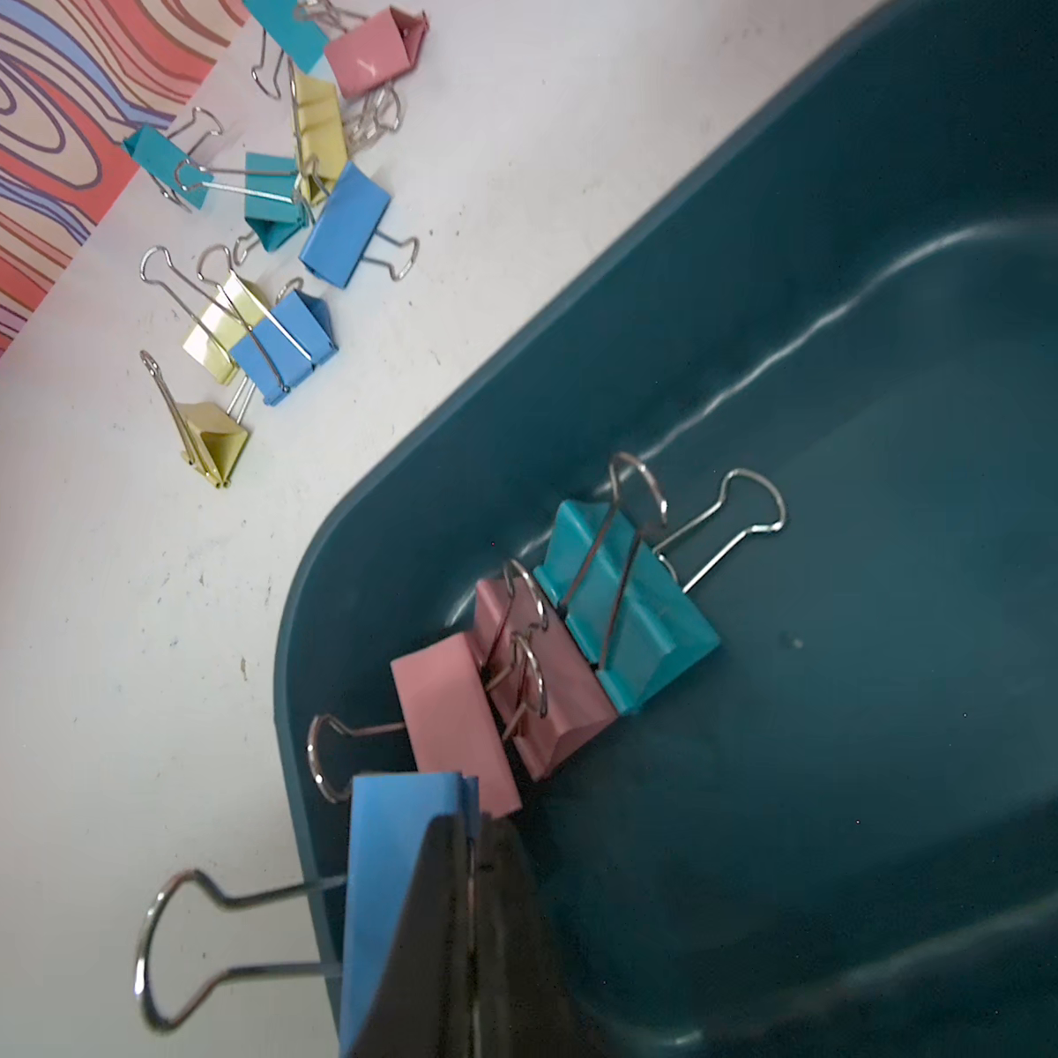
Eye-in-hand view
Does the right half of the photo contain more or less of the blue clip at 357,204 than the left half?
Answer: less
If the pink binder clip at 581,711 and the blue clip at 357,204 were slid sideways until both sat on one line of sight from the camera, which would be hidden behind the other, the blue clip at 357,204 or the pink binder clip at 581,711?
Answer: the blue clip
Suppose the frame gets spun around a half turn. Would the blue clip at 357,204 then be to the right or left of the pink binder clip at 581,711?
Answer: right
